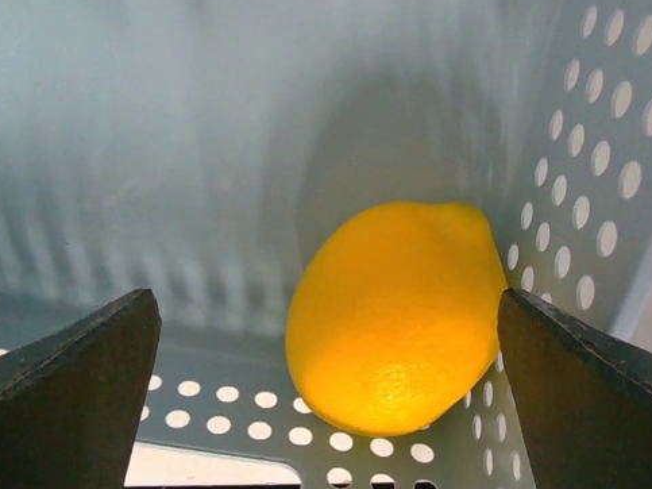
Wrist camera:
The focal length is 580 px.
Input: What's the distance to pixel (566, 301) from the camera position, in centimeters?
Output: Estimated at 15.3 cm.
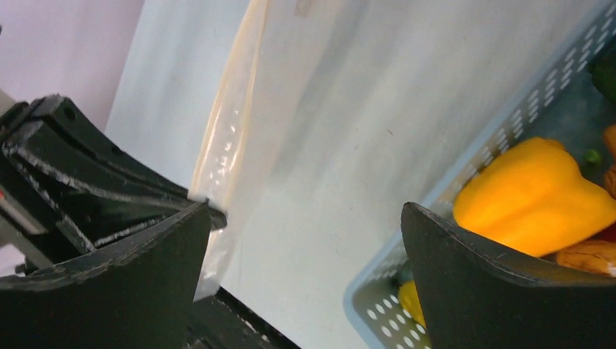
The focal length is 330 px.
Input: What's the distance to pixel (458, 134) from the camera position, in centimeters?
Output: Estimated at 28.8 cm.
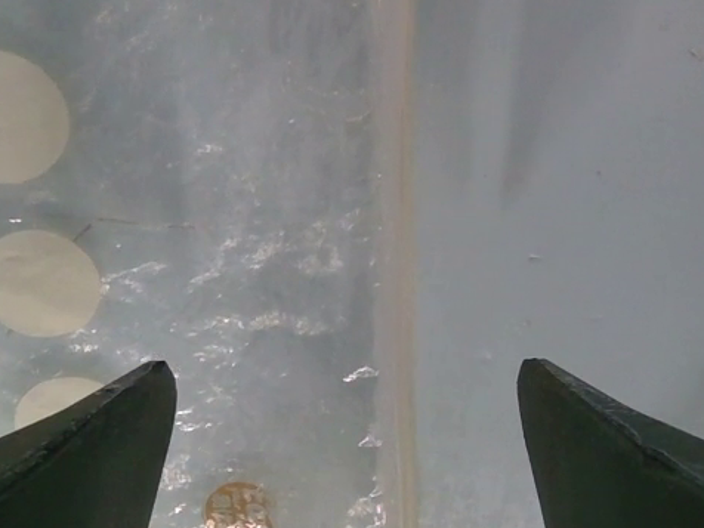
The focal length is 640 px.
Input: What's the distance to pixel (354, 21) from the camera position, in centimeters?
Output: Estimated at 15.1 cm.
